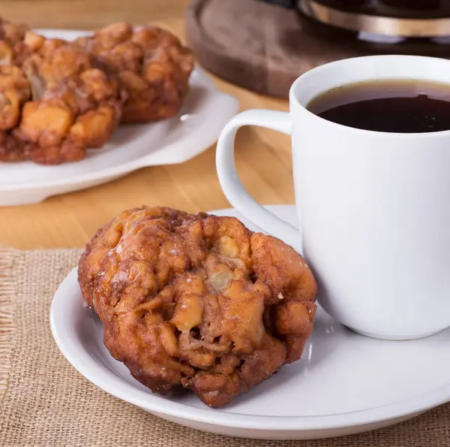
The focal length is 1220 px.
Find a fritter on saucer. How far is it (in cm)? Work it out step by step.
Location: (198, 300)
Endpoints: (81, 264), (308, 334)
Size in the image = √((308 - 81)² + (334 - 264)²) = 238 px
Physical size ≈ 8.6 cm
Distance = focal length · physical size / size in the image = 1220 · 8.6 / 238 = 44.1 cm
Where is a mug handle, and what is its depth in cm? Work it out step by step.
Location: (234, 180)
Endpoints: (241, 113), (264, 230)
Size in the image = √((264 - 241)² + (230 - 113)²) = 119 px
Physical size ≈ 4.9 cm
Distance = focal length · physical size / size in the image = 1220 · 4.9 / 119 = 50.2 cm
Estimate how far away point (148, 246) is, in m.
0.446
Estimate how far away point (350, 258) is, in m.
0.457
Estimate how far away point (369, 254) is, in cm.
45.1
